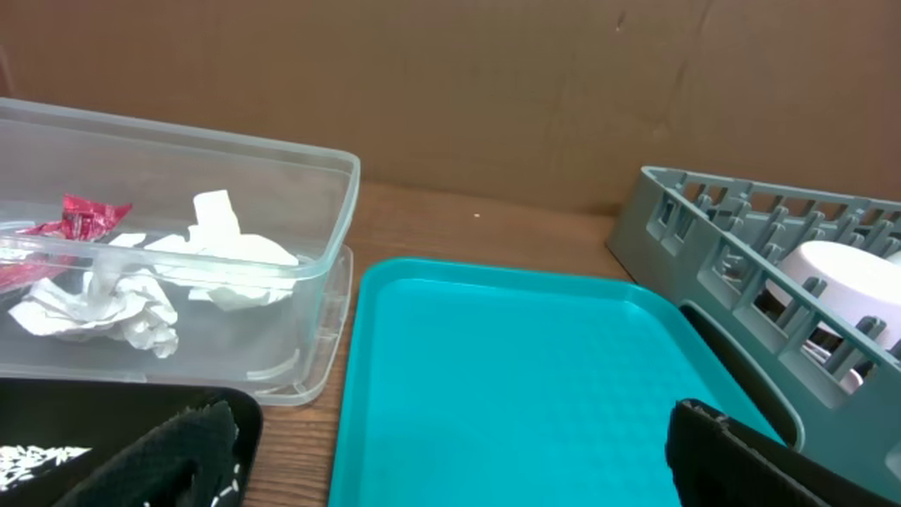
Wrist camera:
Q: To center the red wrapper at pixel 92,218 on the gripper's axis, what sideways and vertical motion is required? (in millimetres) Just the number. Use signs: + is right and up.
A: [-279, -57]
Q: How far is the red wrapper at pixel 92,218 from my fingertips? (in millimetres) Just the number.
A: 383
